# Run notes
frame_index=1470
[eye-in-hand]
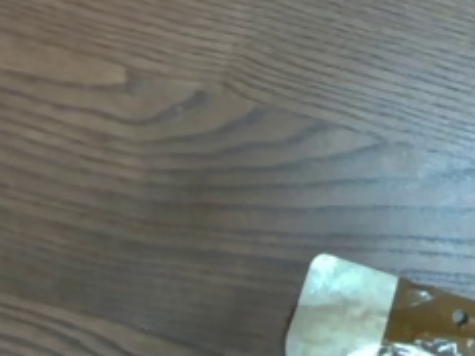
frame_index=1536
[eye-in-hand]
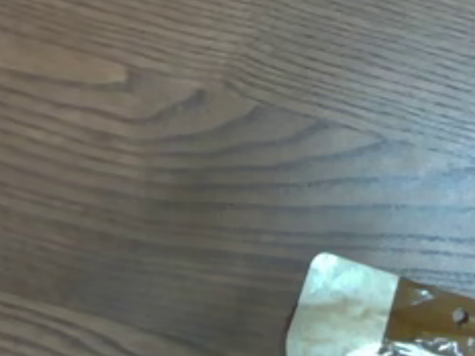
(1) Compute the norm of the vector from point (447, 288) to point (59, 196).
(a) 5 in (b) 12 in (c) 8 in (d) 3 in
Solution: c
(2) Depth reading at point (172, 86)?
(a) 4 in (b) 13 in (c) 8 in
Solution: b
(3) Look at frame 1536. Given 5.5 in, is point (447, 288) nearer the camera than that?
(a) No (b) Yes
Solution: a
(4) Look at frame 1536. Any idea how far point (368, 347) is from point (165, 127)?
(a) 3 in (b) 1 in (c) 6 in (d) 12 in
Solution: c
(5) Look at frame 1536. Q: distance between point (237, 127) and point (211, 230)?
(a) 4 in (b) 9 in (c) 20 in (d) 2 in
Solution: d
